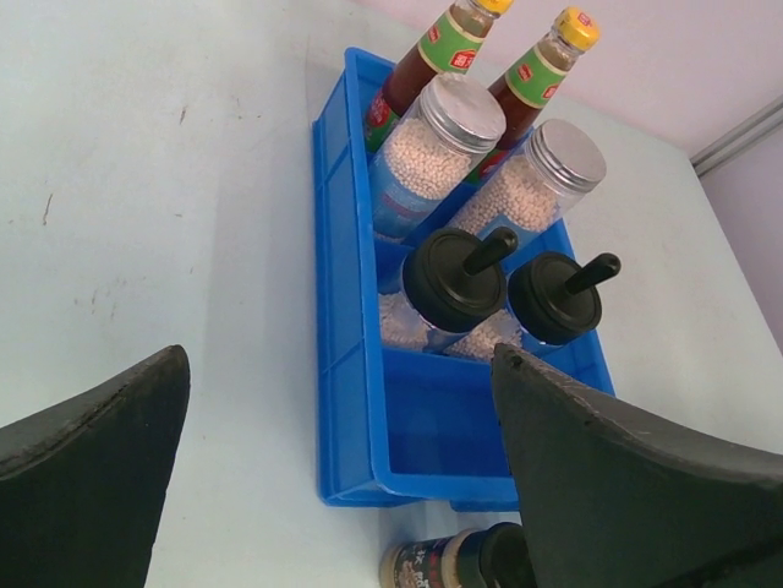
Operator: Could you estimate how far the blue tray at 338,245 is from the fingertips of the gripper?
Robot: 23.5 cm
